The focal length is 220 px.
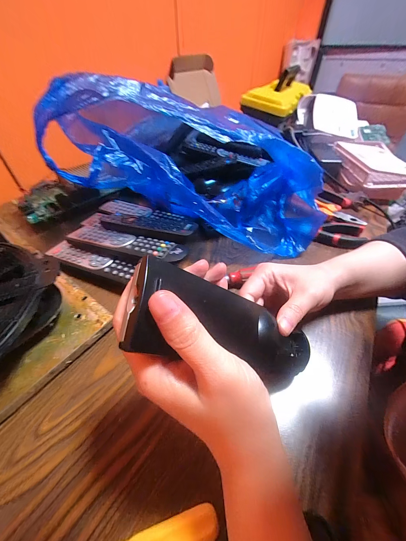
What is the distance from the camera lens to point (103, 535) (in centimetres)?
15.5

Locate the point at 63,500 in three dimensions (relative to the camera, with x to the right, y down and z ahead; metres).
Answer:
(-0.106, 0.175, 0.168)

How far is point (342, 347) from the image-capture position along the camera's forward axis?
0.248 meters

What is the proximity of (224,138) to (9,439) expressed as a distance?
40.3 cm

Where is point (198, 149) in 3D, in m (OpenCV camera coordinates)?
(-0.011, -0.269, 0.492)

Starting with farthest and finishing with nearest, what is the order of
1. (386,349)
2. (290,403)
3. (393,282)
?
(386,349)
(393,282)
(290,403)

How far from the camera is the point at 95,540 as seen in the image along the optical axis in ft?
0.500

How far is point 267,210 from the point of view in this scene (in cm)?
39.9

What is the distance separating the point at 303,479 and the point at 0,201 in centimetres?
69.4

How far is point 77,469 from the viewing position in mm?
180

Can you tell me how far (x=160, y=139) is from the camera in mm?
482

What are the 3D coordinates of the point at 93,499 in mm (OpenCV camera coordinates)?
(-83, 174, 168)

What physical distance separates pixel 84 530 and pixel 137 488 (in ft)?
0.127

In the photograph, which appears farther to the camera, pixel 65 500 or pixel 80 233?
pixel 80 233

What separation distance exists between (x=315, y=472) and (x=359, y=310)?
0.189m

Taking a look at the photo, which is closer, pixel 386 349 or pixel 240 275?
pixel 240 275

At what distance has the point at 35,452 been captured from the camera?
187 mm

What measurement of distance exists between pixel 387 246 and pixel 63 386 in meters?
0.403

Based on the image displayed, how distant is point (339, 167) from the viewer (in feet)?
1.606

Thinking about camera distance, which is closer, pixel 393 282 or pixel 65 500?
pixel 65 500

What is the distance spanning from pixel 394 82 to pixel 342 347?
4.483 feet

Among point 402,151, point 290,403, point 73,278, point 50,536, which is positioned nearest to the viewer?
point 50,536

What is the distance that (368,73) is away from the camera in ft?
3.143
